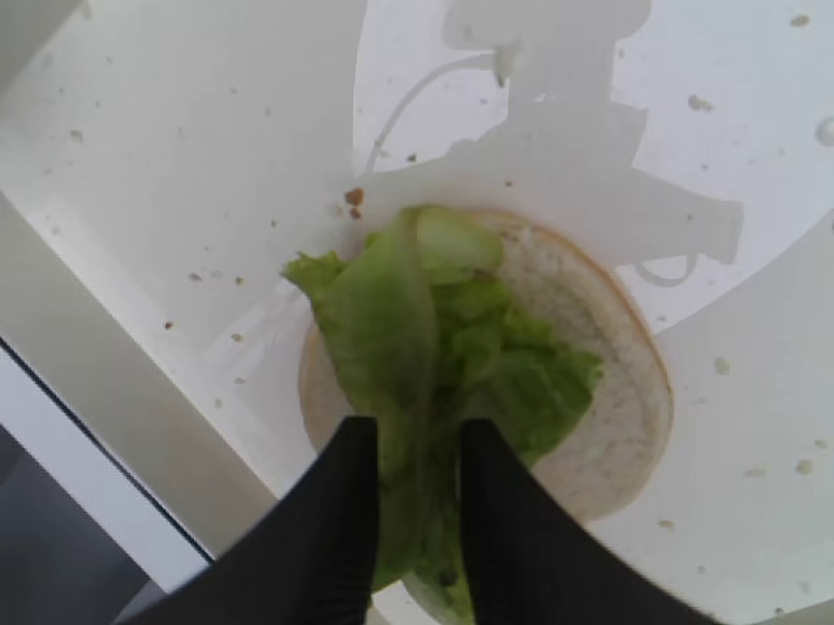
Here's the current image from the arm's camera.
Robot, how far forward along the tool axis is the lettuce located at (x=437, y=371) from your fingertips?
12mm or so.
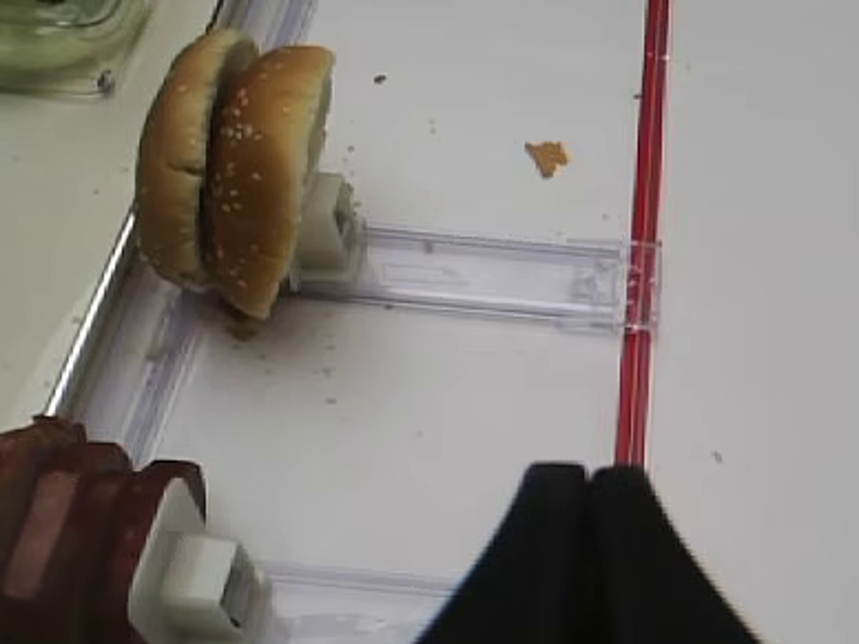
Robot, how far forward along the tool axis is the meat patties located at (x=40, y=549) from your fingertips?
132mm or so.
